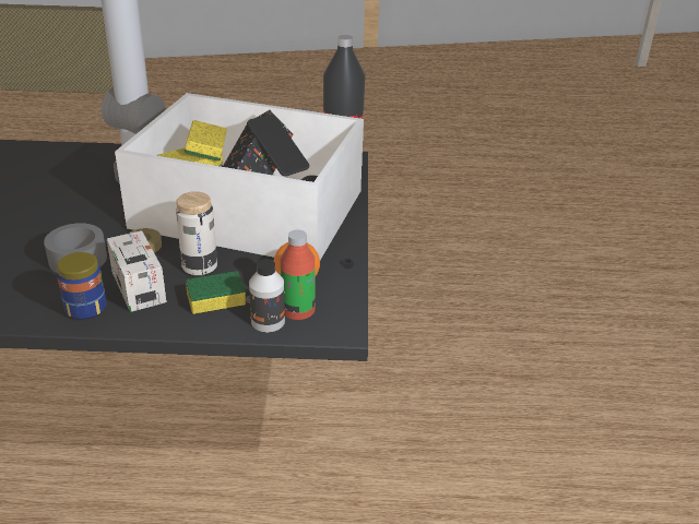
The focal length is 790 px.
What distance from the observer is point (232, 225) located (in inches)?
58.49

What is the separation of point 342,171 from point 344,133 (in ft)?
0.464

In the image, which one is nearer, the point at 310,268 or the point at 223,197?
the point at 310,268

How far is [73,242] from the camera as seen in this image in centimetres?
149.2

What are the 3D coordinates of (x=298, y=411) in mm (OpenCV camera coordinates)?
(-130, 382, 2018)

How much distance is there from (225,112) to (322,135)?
0.726ft

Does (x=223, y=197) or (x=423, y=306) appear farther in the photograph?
(x=423, y=306)

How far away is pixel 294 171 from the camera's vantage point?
1.521 meters

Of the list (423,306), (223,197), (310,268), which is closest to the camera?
(310,268)

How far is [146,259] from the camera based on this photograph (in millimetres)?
1347

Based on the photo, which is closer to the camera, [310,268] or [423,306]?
[310,268]

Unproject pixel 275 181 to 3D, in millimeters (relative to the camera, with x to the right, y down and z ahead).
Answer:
(-131, -143, 1403)

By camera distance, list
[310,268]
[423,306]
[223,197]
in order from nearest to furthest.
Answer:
1. [310,268]
2. [223,197]
3. [423,306]

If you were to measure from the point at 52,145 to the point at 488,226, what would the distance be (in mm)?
1521

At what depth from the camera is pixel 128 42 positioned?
1.546 metres

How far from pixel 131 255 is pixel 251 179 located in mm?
250

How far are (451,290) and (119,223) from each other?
3.910ft

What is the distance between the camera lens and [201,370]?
6.995 ft

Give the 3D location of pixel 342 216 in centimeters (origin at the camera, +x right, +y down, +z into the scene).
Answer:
(-1.4, -9.2, 160.0)

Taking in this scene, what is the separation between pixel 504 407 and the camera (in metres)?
2.051

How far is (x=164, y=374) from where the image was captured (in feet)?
6.934

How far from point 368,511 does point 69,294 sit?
0.859 metres

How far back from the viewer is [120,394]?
204.8 cm
